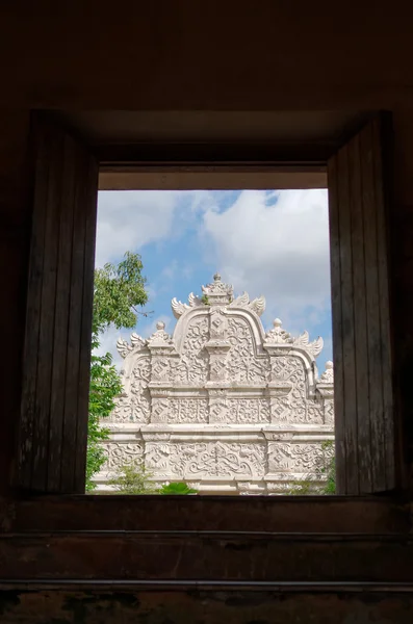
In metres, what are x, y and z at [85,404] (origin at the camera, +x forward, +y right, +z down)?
(2.49, -0.37, 0.28)

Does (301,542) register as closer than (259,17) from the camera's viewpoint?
Yes

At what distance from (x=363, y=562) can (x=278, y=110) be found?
1.33m

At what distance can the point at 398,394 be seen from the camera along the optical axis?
7.50 feet

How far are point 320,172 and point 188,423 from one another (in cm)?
1018

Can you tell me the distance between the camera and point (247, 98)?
2.53 m

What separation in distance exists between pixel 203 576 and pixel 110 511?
0.32 metres

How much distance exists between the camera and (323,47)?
2.56 m

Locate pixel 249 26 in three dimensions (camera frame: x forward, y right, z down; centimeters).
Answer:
(258, 13, -89)

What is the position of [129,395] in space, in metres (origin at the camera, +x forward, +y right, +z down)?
(12.87, -1.20, 1.31)

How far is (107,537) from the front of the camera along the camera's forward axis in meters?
2.16

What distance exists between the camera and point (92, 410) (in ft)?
32.4

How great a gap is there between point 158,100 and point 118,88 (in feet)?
0.44

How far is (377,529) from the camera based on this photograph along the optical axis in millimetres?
2205

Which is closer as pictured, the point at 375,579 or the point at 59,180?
the point at 375,579

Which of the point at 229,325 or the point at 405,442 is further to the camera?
the point at 229,325

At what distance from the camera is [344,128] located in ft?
8.59

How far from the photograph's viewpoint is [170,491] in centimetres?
856

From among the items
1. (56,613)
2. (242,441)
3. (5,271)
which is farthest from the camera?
(242,441)

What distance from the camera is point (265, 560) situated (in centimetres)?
214

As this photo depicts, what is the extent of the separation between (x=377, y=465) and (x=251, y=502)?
14.2 inches

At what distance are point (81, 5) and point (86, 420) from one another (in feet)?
4.28

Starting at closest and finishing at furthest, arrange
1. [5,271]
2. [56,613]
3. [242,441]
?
[56,613] < [5,271] < [242,441]
